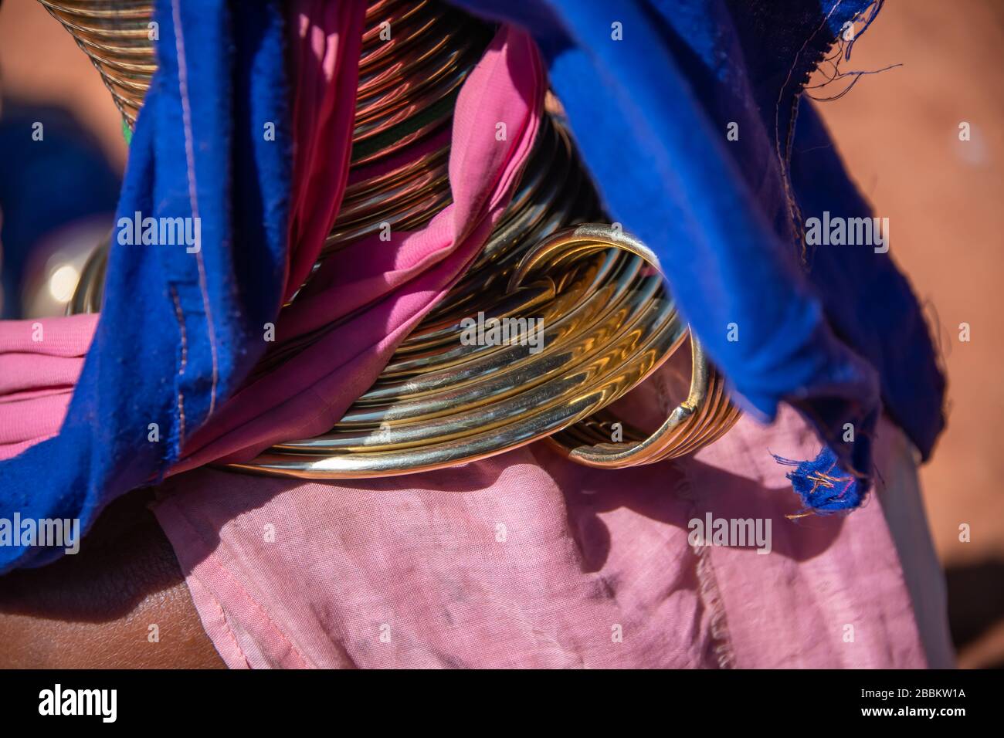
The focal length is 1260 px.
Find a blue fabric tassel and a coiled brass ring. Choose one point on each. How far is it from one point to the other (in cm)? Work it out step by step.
Blue fabric tassel: at (823, 483), depth ~ 44.4 cm
Coiled brass ring: at (524, 384), depth ~ 42.4 cm
Gap in the image plane ~ 11.1 cm
Depth gap = 44.4 - 42.4 = 2.0 cm
Straight-line distance = sqrt(gap in the image plane**2 + depth gap**2) = sqrt(11.1**2 + 2.0**2) = 11.3 cm
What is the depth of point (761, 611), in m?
0.474
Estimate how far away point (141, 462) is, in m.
0.395
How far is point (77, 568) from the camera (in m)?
0.429
